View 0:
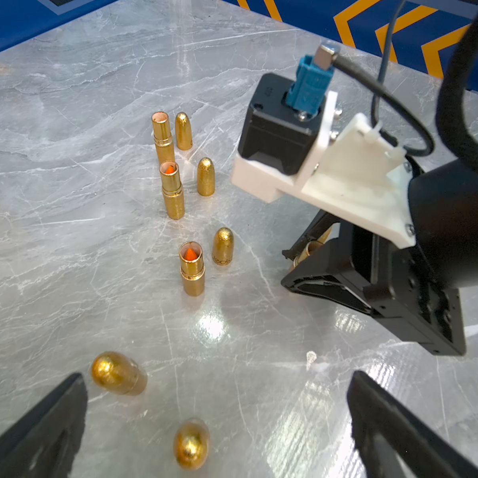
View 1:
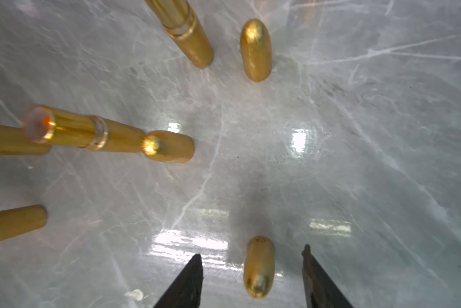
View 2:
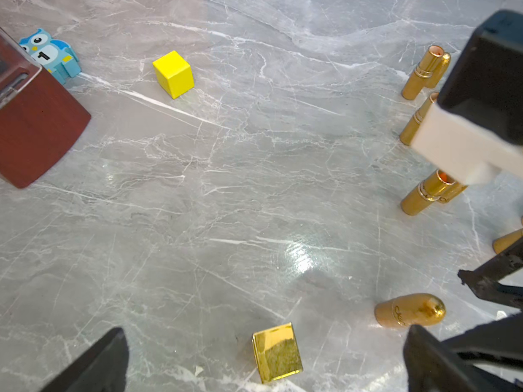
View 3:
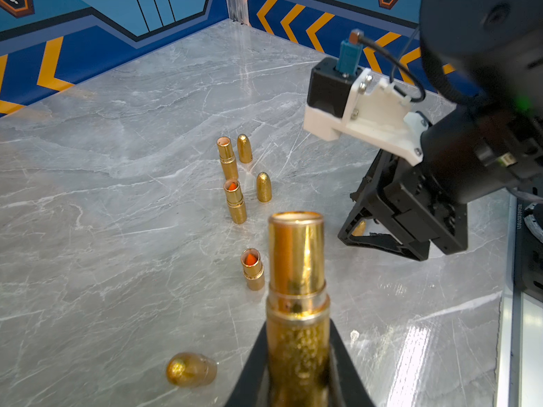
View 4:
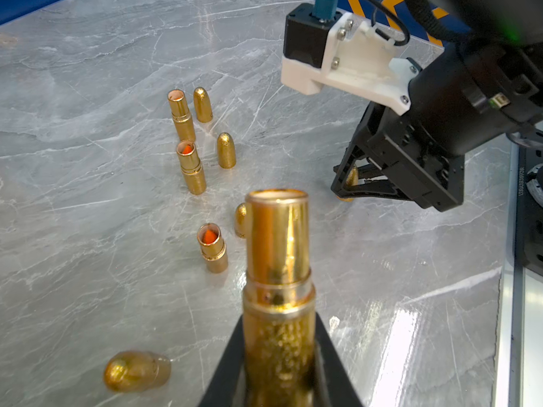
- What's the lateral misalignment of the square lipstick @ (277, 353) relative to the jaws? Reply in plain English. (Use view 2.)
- I need to move sideways to line up with the square lipstick @ (277, 353), and the move is 0.5 centimetres right.
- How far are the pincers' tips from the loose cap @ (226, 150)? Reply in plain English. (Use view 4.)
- From the end effector fingertips to the loose cap @ (226, 150) it is 19.8 centimetres.
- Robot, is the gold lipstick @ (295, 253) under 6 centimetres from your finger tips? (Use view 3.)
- Yes.
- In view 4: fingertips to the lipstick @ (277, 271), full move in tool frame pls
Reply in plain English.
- The arm brings its fingertips to the lipstick @ (277, 271) by translating the gripper 0.1 centimetres left, 4.0 centimetres up and 1.6 centimetres back.
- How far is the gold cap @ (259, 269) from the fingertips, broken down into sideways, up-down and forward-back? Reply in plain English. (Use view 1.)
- The TCP reaches the gold cap @ (259, 269) after a tool-frame translation of 0.3 centimetres right, 0.4 centimetres down and 0.0 centimetres forward.
